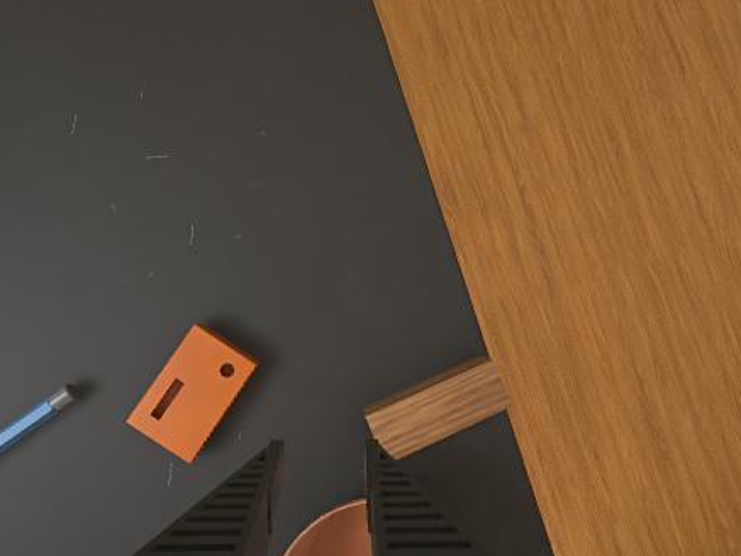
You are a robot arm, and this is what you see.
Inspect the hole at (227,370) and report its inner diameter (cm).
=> 0.8 cm
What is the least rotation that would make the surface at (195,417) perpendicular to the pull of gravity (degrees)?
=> 0°
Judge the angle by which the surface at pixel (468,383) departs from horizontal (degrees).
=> 0°
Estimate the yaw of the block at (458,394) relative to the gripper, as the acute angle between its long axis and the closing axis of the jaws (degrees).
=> 22°
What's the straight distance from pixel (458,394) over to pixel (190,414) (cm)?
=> 15.2 cm
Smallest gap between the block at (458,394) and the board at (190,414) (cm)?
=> 6.8 cm
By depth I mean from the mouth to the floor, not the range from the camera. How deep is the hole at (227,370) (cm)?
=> 0.8 cm
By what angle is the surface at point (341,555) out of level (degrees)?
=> 0°
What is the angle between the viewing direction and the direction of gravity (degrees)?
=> 8°
